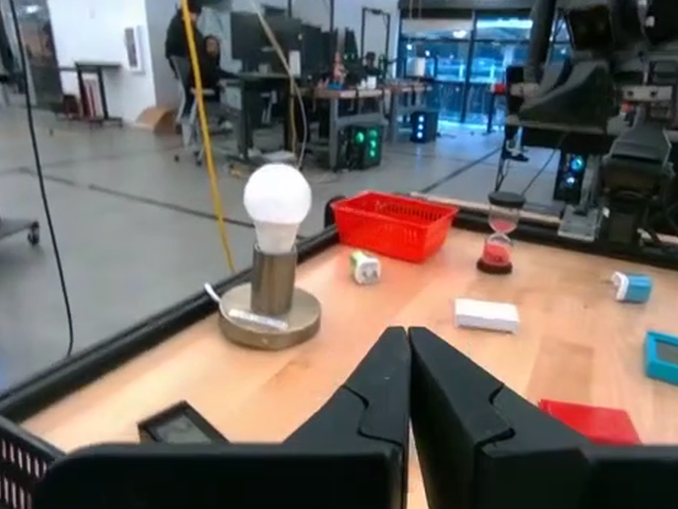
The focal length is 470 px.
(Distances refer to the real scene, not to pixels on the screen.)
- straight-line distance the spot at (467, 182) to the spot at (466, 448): 388.9 cm.
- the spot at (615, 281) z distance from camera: 53.9 cm.
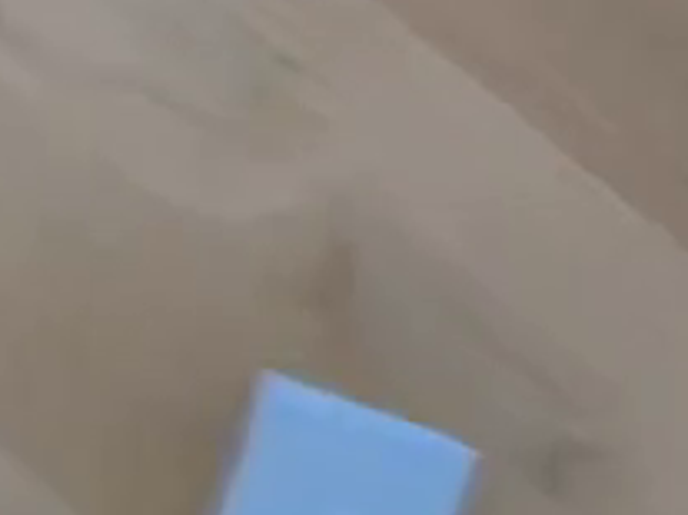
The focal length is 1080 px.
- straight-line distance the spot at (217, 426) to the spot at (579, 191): 7.4 cm.
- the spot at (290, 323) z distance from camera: 17.9 cm.
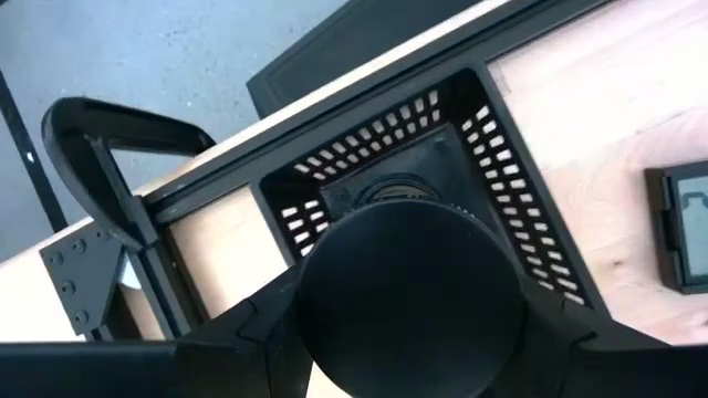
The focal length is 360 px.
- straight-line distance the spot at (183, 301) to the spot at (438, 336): 19.8 cm.
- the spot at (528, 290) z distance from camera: 7.8 cm.
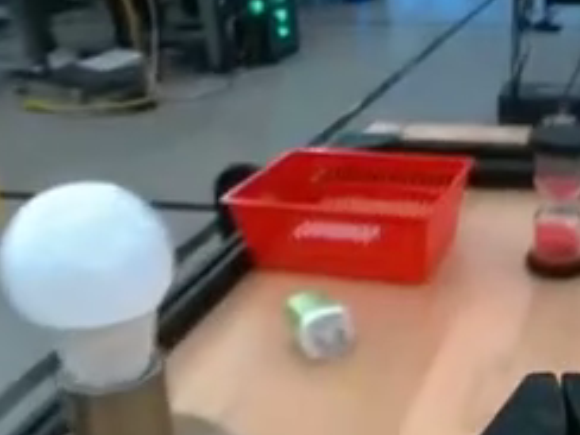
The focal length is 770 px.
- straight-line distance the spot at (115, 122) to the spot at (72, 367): 373.6 cm.
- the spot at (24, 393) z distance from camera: 197.0 cm.
